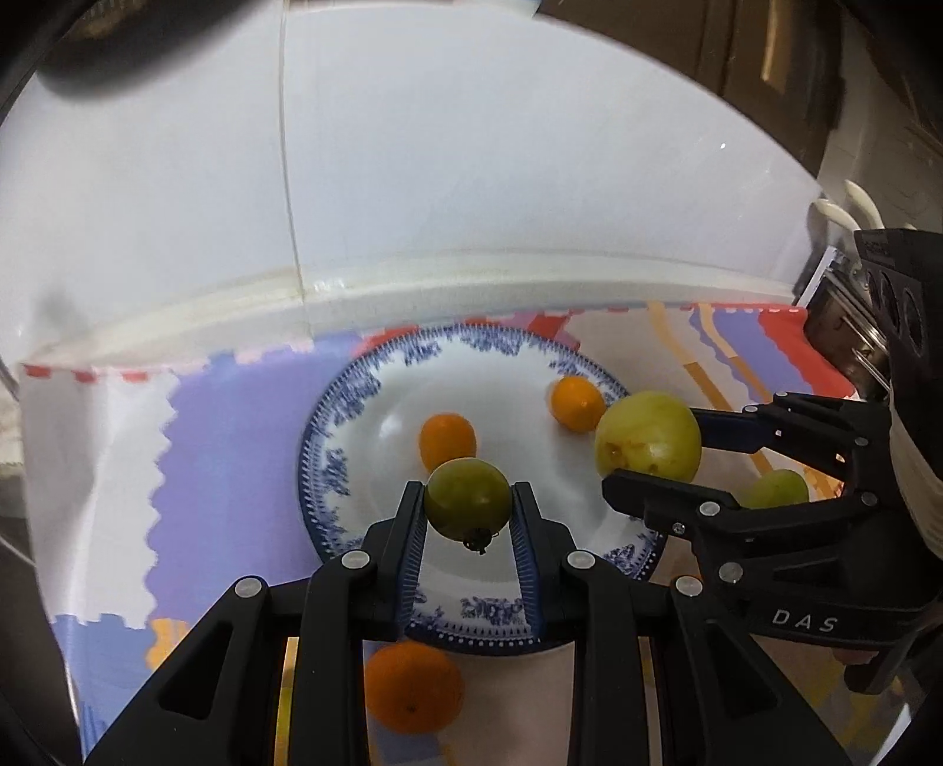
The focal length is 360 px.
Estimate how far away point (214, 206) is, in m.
0.163
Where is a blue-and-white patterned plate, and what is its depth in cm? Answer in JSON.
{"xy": [347, 406], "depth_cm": 21.3}
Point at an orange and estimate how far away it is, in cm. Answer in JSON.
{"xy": [412, 687], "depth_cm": 10.0}
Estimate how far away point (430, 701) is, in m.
0.098
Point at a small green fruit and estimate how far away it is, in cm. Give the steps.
Position in the image: (468, 498)
Endpoints: (428, 480), (507, 521)
Size in the image = √((507 - 428)² + (521 - 480)²) = 89 px
Physical size ≈ 2.7 cm
Distance from the camera = focal length · physical size / size in the image = 360 · 2.7 / 89 = 10.9 cm
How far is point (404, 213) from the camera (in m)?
0.217
